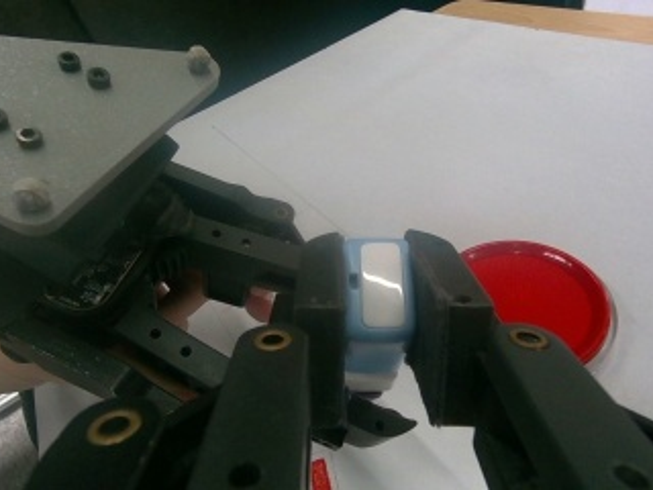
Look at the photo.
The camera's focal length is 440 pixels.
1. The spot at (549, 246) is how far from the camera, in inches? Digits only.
8.9
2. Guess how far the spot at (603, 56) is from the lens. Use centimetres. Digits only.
34.8
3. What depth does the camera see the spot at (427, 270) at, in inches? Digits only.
3.3
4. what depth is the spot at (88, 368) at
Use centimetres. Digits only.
10.9
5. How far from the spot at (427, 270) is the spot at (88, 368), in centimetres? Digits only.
8.6
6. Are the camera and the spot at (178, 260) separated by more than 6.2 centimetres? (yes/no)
Yes
